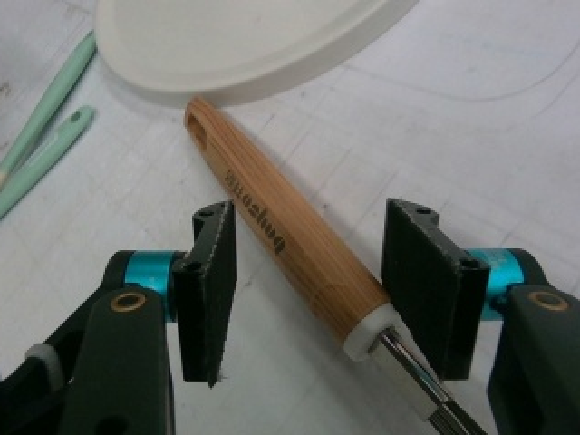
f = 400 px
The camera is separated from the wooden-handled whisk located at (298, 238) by 0.10 metres.
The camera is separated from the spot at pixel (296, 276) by 0.10 metres.
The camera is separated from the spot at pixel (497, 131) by 0.13 metres.
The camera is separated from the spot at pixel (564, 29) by 0.13 metres.
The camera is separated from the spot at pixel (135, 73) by 0.19 metres.
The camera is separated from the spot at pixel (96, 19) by 0.23 metres.
